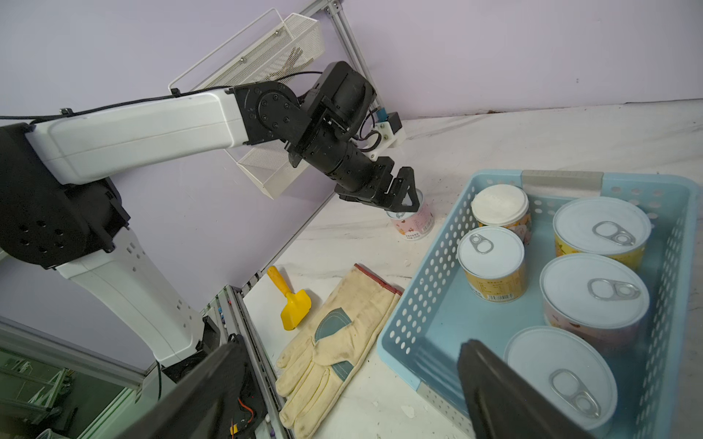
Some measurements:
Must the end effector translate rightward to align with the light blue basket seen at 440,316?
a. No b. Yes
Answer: b. Yes
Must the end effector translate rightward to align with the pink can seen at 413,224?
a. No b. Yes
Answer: b. Yes
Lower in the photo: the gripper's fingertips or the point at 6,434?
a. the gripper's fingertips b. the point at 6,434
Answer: b. the point at 6,434
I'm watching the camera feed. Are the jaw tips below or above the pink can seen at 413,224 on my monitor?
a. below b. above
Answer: a. below
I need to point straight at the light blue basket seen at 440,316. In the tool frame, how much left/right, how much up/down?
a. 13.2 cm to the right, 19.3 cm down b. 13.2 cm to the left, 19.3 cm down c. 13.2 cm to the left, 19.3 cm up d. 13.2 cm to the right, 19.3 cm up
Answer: a. 13.2 cm to the right, 19.3 cm down
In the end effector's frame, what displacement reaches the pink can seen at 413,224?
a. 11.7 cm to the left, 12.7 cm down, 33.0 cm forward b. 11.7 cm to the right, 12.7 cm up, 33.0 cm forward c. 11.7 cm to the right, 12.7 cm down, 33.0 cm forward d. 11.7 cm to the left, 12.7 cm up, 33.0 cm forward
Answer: c. 11.7 cm to the right, 12.7 cm down, 33.0 cm forward
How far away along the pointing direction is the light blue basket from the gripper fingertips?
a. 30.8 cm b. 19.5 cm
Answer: b. 19.5 cm
